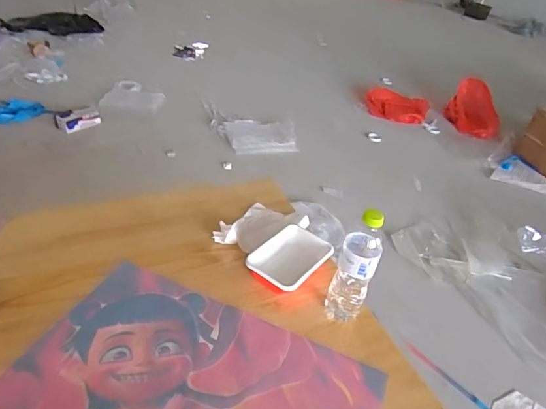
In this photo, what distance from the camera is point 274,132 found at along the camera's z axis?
2.48m

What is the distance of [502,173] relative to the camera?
7.951 ft

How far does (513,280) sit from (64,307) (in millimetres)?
1642

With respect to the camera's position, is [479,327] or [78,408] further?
[479,327]

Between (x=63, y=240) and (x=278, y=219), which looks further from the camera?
(x=278, y=219)

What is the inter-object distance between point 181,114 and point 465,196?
1762mm

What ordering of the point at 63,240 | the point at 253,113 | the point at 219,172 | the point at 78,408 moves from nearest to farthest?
1. the point at 78,408
2. the point at 63,240
3. the point at 219,172
4. the point at 253,113

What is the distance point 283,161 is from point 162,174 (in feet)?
2.14

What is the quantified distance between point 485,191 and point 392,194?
491mm

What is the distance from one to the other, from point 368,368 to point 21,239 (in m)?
0.72

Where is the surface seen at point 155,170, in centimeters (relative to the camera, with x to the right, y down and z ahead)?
(-62.1, -17.9, 218.6)

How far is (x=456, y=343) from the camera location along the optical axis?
1.60 metres

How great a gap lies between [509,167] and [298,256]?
6.792ft

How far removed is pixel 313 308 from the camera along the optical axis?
31.31 inches

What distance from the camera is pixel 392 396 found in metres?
0.69

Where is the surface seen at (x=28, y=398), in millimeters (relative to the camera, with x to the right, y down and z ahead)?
(-356, 282, 602)

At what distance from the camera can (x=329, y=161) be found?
7.742 feet

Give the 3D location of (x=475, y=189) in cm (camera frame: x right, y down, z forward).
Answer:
(105.8, -7.8, 218.0)

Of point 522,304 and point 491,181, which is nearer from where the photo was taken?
point 522,304

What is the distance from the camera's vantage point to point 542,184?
233.3 centimetres

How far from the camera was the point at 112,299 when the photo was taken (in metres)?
0.75

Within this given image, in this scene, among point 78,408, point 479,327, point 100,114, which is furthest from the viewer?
point 100,114

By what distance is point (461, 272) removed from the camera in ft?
5.50
